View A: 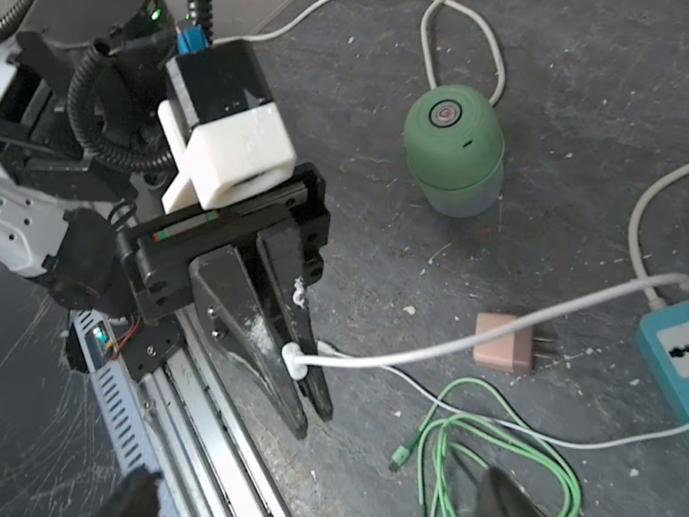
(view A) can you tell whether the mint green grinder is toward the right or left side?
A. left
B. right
B
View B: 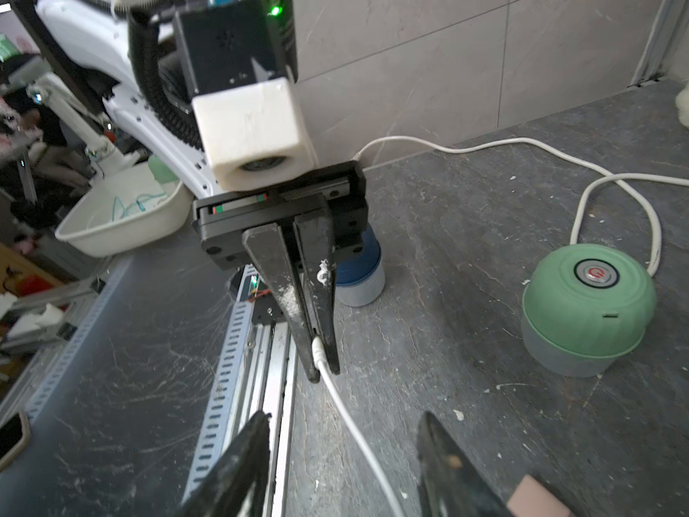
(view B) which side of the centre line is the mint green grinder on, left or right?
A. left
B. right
B
